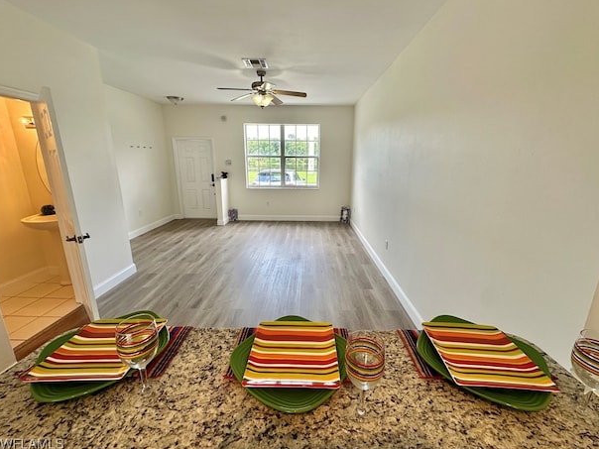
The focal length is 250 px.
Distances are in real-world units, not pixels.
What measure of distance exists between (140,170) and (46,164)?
330 centimetres

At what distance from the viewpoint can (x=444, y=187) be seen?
1.82 meters

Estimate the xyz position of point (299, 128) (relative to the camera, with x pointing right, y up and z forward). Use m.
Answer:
(0.02, 2.23, 5.71)

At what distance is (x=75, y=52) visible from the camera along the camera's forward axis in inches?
96.4

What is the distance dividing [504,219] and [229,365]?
1.44m

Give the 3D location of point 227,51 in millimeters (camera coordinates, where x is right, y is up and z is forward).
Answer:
(-755, 1830, 2605)

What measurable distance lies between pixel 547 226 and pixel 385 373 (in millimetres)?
965

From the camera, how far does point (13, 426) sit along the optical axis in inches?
22.0

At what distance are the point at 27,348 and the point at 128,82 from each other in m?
3.76

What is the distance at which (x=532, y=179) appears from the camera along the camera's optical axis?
110 centimetres

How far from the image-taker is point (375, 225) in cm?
373

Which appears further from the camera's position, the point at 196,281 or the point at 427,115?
the point at 196,281

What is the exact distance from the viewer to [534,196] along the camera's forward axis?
3.59 feet

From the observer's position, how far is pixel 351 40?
234 cm

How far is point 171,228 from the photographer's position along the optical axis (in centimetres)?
545

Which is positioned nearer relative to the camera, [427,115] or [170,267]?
[427,115]

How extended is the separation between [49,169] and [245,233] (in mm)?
3324

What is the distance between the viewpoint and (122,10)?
6.40 ft

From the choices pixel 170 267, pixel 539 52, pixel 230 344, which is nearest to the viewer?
pixel 230 344

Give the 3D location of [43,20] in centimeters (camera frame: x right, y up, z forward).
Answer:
(-216, 172, 212)

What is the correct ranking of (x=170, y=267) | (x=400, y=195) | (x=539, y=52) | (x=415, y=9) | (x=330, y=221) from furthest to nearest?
(x=330, y=221)
(x=170, y=267)
(x=400, y=195)
(x=415, y=9)
(x=539, y=52)

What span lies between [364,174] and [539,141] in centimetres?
343
